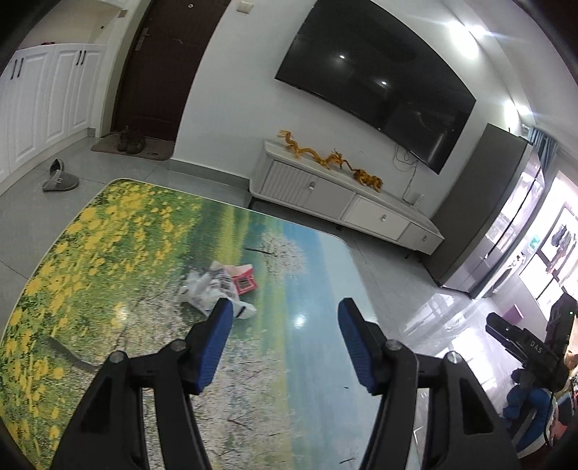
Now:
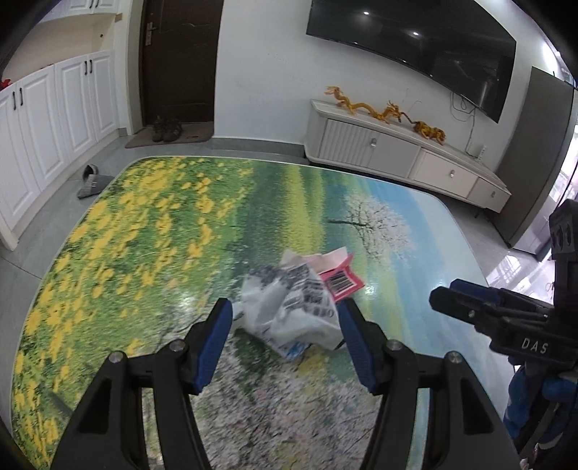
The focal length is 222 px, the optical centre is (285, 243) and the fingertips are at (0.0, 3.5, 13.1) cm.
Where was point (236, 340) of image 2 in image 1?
[182, 308]
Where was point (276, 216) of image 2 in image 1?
[212, 241]
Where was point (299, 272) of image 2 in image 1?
[219, 271]
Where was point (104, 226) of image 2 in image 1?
[95, 228]
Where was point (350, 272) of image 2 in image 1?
[251, 278]
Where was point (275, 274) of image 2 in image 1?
[206, 271]
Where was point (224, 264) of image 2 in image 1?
[177, 265]
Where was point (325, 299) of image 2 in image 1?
[231, 287]
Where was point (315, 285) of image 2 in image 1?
[226, 278]
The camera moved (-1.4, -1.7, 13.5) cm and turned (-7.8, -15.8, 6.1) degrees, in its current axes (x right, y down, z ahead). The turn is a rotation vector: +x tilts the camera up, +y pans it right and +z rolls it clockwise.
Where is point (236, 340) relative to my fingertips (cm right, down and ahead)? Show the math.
In image 1: (182, 308)
Lens distortion: significant, but it mostly cancels in the depth
With the camera's turn undone = (182, 308) rotated by (7.8, 15.8, -6.1) degrees = (256, 279)
Parallax in y = 279 - 340 = -61 px
Pixels from centre = 279 - 243 = 36 px
Depth = (focal length * move down - pixels from centre * move ahead) / parallax = (222 * (-1.7) - 36 * 13.5) / (-61) = (-377.4 - 486) / (-61) = -863.4 / (-61) = 14.2 cm
Right of the camera: about -3.4 cm
Down from the camera: about 6.7 cm
Offset = (right, down, depth) - fingertips = (-3.4, 6.7, 14.2) - (0.0, 3.5, 13.1) = (-3.4, 3.2, 1.1) cm
Would closing now pinch that exact spot? no
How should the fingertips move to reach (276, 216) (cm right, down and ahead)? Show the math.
In image 1: (212, 241)
Lens distortion: small
With the camera's turn undone = (212, 241) rotated by (7.8, 15.8, -6.1) degrees = (274, 216)
Parallax in x = 274 - 276 = -2 px, too small to triangulate
Depth: about 24.8 cm
Right of the camera = (x - centre x) * depth / focal length = (276 - 285) * 24.8 / 222 = -1.0 cm
Down from the camera = (y - centre y) * depth / focal length = (216 - 243) * 24.8 / 222 = -3.0 cm
Offset = (right, down, depth) - fingertips = (-1.0, -3.0, 24.8) - (0.0, 3.5, 13.1) = (-1.0, -6.5, 11.7) cm
Would closing now pinch that exact spot? no
